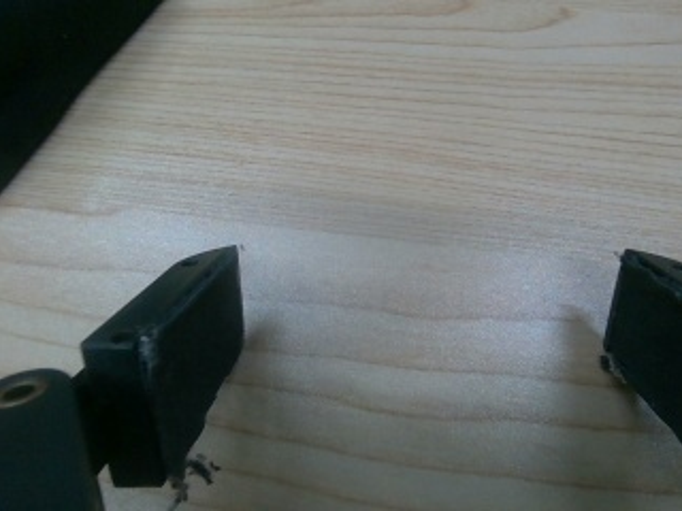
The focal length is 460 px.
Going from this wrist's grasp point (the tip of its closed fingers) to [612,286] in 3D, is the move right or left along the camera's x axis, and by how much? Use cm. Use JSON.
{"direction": "right", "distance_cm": 4.6}

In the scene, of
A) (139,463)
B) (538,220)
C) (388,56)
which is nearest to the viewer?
(139,463)

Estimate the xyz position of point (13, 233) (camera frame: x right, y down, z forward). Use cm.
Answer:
(-8.2, -0.6, 12.3)

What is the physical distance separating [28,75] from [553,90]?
14.9cm

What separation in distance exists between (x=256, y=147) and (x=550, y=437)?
0.334 ft

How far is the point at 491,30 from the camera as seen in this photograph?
14.7 cm

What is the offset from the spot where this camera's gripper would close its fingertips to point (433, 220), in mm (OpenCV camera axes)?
(5, -15, 4)

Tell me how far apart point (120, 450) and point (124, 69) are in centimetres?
12.5

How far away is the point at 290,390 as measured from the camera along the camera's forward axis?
9.8 cm

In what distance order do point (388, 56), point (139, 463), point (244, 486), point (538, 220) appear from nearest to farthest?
point (139, 463) < point (244, 486) < point (538, 220) < point (388, 56)

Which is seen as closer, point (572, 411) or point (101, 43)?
point (572, 411)

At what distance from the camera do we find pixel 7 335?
4.33 inches

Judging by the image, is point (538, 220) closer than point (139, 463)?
No

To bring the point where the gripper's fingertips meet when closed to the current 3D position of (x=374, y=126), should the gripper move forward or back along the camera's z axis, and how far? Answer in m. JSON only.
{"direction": "forward", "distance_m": 0.020}

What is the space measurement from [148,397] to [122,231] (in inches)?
2.71

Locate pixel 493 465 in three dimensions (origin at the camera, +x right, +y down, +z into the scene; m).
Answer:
(0.030, 0.041, 0.088)

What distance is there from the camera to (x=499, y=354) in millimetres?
98

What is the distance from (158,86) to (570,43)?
0.130m

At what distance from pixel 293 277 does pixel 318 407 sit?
0.100 ft

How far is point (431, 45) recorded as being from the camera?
0.477 feet

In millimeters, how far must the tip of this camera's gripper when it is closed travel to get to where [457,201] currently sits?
24

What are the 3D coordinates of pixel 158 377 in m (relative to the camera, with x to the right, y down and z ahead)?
(-0.024, 0.017, 0.064)

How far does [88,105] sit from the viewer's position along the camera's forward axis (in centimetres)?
14.3

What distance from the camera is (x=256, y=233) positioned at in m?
0.117

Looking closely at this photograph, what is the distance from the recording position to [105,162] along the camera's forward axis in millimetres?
132

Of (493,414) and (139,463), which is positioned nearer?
(139,463)

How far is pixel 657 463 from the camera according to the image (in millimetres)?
85
